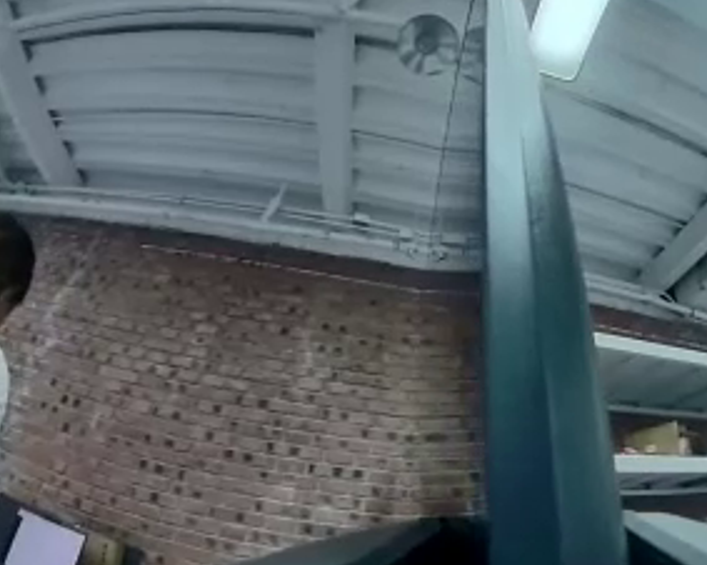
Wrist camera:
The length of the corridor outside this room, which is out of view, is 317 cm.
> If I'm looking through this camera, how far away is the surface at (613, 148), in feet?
Roughly 4.8 ft
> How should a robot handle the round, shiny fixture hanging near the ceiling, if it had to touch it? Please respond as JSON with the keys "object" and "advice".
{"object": "round, shiny hanging fixture", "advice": "Approach slowly, touch it only lightly, and avoid pulling on it, since it is suspended overhead."}
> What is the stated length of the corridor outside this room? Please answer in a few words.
317 cm
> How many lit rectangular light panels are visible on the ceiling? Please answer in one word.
One
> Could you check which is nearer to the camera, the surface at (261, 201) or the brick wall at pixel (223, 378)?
The brick wall at pixel (223, 378)
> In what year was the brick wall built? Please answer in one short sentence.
The year in which the wall was built cannot be determined from the photo.
